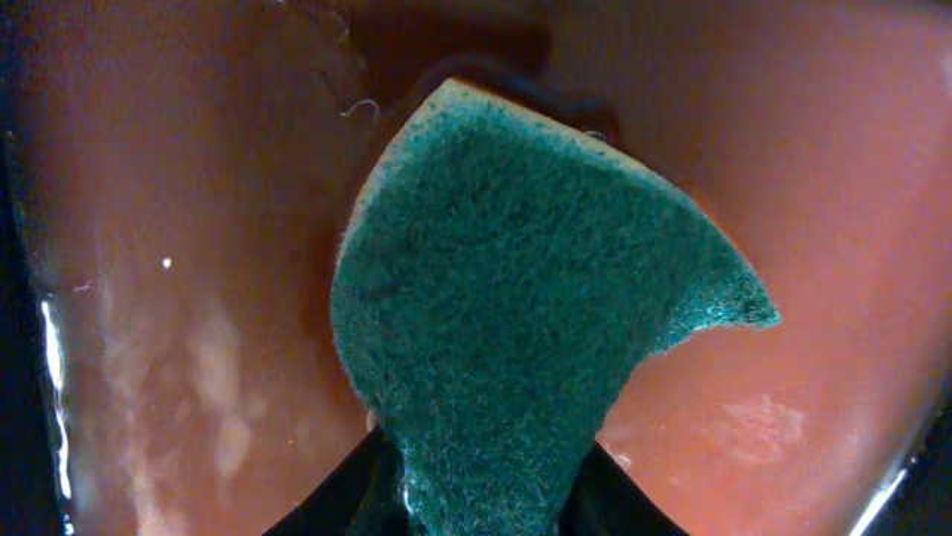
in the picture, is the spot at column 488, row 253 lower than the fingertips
no
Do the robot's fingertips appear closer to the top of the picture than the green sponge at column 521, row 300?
no
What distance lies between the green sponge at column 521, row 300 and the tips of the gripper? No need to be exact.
around 4 centimeters
